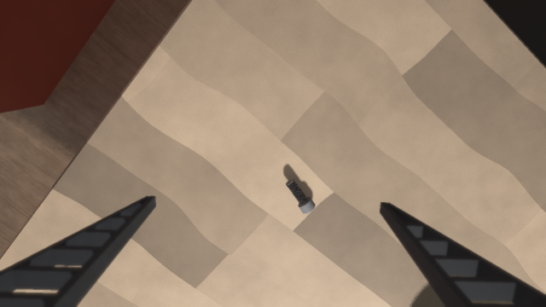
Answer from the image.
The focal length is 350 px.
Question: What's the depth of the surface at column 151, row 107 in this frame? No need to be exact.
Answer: 0.27 m, roughly.

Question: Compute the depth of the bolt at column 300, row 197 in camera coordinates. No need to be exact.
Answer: It's about 0.28 m away.

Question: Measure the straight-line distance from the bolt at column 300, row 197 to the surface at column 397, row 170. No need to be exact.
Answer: My estimate is 0.08 m.

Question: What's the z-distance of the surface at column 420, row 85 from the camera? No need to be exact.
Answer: About 0.27 m from the camera.

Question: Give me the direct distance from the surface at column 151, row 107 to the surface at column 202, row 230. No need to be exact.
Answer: About 0.11 m, straight-line.

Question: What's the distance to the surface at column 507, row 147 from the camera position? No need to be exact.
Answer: Depth: 0.28 m.

